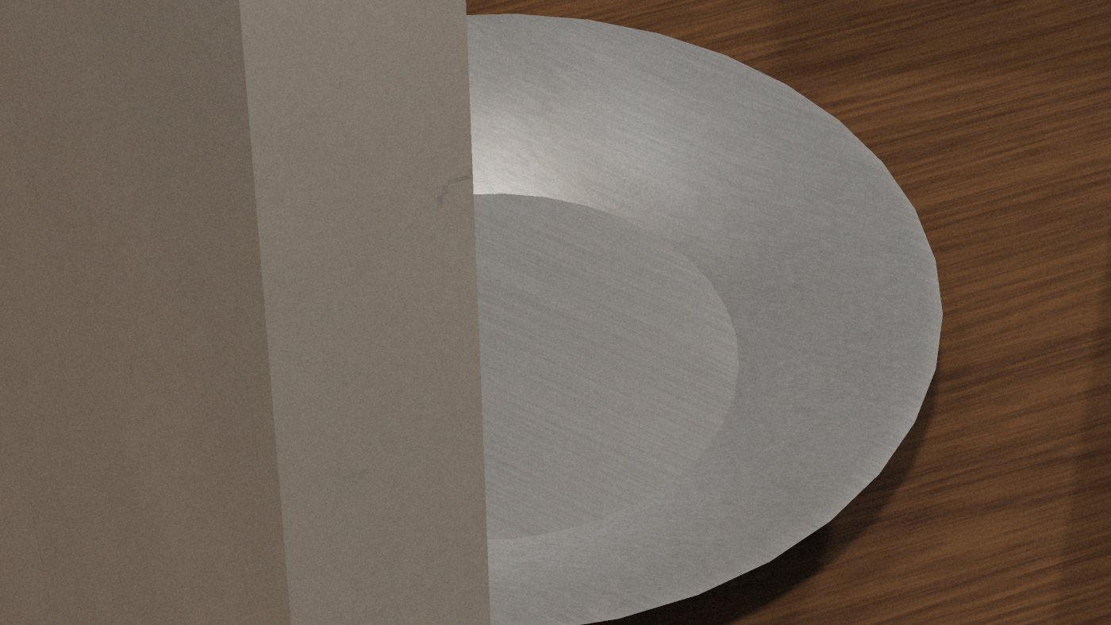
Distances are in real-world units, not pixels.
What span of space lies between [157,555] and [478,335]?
0.297 feet

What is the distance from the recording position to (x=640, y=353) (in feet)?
2.400

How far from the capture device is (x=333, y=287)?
400mm

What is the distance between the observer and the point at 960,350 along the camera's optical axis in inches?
28.99

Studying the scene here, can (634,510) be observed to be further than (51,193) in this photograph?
Yes

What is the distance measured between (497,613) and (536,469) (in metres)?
0.045

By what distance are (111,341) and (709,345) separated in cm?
26.1

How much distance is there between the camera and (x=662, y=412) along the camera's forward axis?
72.1 centimetres

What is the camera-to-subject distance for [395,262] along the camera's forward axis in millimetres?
401

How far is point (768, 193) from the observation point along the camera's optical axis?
0.748m

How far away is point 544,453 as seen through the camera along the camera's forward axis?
2.345 ft

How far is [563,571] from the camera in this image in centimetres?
68.4

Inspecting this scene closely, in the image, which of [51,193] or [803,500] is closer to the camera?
[51,193]

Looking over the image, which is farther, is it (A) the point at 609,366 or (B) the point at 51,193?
(A) the point at 609,366

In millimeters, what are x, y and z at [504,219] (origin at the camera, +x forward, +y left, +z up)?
(756, 9, 16)

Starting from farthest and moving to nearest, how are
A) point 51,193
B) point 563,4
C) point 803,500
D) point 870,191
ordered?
point 563,4 > point 870,191 > point 803,500 > point 51,193

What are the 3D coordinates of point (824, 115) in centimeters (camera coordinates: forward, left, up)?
(75.5, -4.5, 3.3)

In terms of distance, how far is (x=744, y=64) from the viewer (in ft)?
2.509

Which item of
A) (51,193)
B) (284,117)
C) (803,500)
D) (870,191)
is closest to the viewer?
(284,117)

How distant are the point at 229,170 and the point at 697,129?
0.366m

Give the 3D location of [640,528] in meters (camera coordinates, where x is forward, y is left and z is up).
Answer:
(0.695, -0.013, -0.033)
